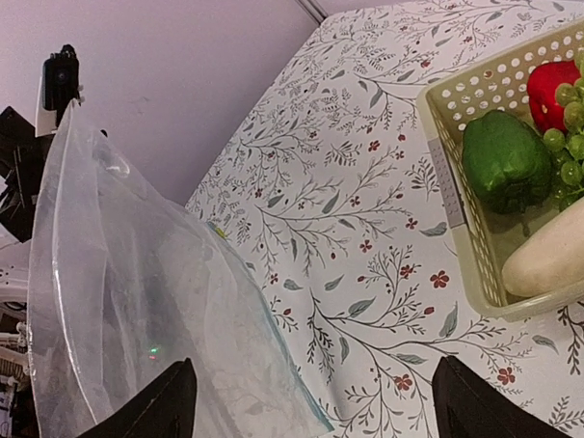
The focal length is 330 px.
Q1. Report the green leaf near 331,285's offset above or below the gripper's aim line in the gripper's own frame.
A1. down by 134 millimetres

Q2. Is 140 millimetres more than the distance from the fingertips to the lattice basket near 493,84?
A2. no

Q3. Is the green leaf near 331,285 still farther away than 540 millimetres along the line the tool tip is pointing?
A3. no

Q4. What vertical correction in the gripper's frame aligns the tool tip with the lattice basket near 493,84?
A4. up by 84 millimetres

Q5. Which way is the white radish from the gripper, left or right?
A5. right

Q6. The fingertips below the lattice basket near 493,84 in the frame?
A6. yes

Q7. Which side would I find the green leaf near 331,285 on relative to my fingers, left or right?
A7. right

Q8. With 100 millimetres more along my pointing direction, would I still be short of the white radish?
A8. no

